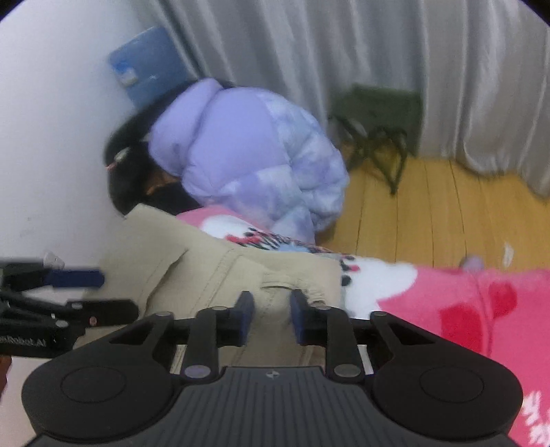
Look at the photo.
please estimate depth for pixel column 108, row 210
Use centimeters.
88.2 centimetres
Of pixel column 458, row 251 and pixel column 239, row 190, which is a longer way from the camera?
pixel column 458, row 251
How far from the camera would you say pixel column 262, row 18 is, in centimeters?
62.4 centimetres
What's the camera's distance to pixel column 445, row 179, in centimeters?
83.4 centimetres
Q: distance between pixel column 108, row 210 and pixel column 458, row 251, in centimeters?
128.0 centimetres
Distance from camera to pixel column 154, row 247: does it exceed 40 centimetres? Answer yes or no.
no
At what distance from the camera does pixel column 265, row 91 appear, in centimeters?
54.8 centimetres
